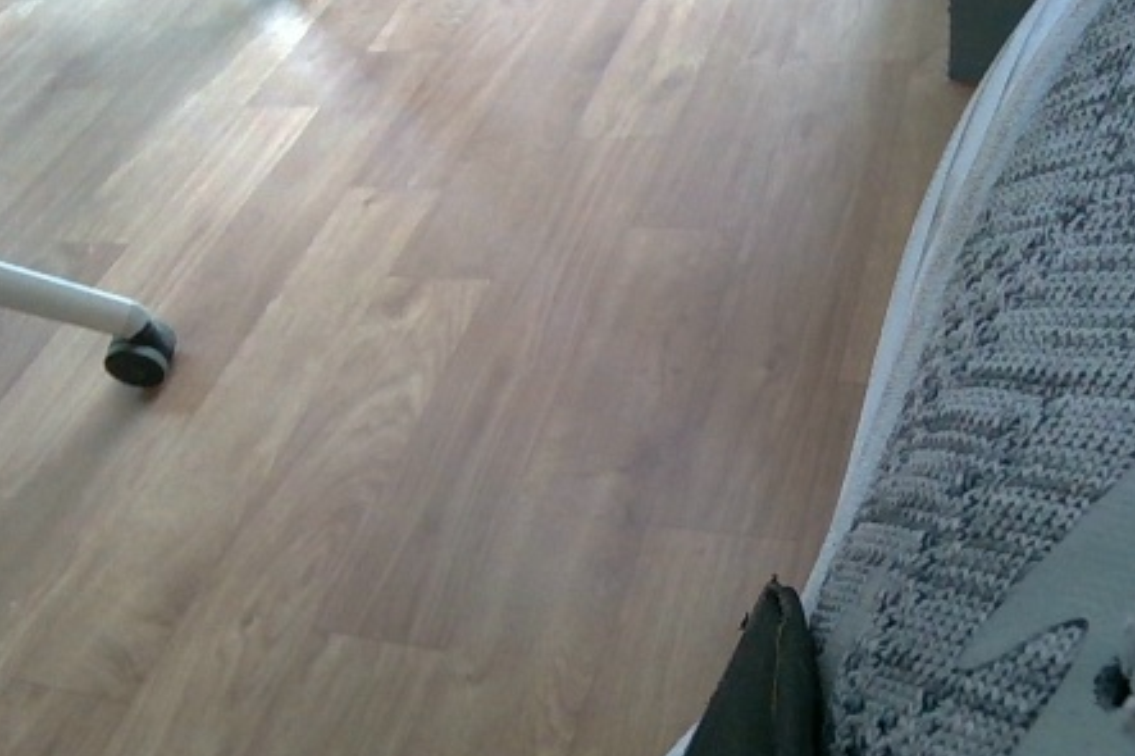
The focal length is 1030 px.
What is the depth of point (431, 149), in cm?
101.3
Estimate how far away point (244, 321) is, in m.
0.91
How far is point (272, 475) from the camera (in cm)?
78.3
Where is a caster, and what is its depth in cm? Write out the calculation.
Location: (139, 360)
Endpoints: (127, 382), (157, 322)
Size in pixels = √((157 − 127)² + (382 − 322)²) = 67 px
Physical size ≈ 5.7 cm
Depth = focal length × physical size ÷ size in pixels = 1030 × 5.7 ÷ 67 = 87.6 cm
